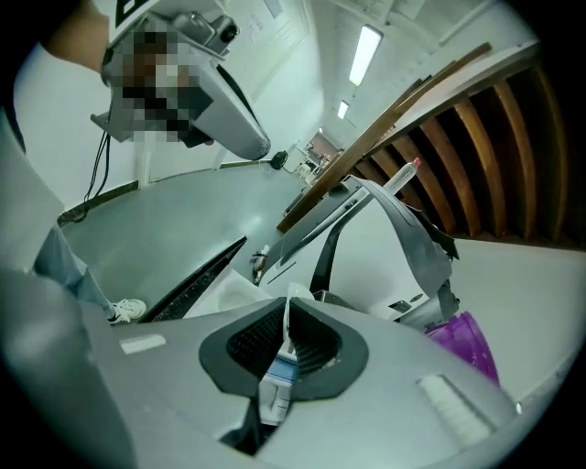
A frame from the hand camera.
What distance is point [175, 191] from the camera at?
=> 108.3 cm
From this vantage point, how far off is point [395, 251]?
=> 32.1 cm
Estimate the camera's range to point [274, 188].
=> 257.8 cm
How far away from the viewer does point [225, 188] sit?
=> 163.6 cm
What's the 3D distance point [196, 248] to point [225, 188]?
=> 98.4 cm
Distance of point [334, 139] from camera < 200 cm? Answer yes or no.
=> no
